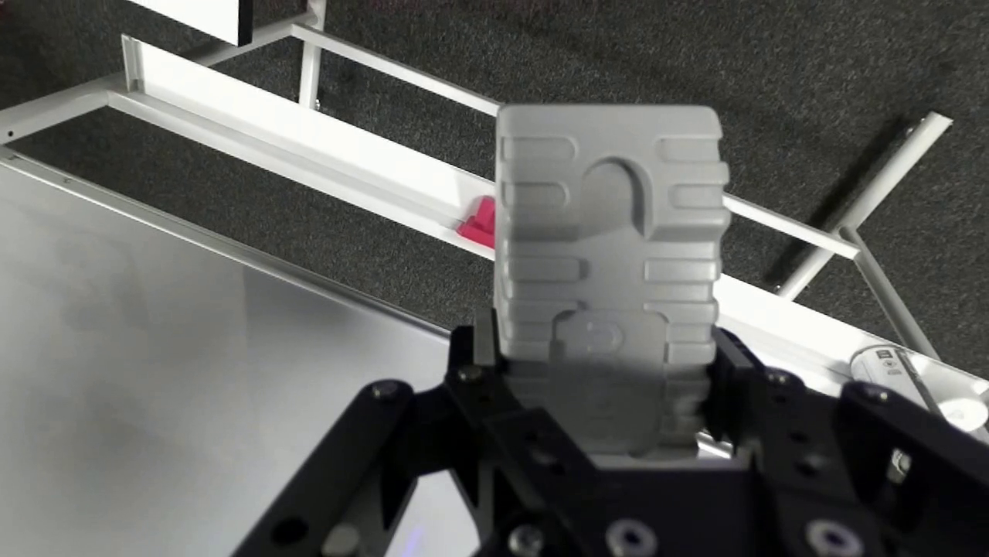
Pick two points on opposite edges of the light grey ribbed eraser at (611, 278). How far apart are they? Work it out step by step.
Actual span ≈ 5.7 cm
Edges: (495, 276), (715, 280)
Span in the image = √((715 - 495)² + (280 - 276)²) = 220 px
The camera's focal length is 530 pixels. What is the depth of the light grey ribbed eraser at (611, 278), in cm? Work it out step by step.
Depth = focal length × actual span / span in the image = 530 × 5.7 / 220 = 13.7 cm
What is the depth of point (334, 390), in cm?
47.5
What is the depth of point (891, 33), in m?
1.042
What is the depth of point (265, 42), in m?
1.031
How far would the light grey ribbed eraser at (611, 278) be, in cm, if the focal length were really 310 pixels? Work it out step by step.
Depth = focal length × actual span / span in the image = 310 × 5.7 / 220 = 8.0 cm
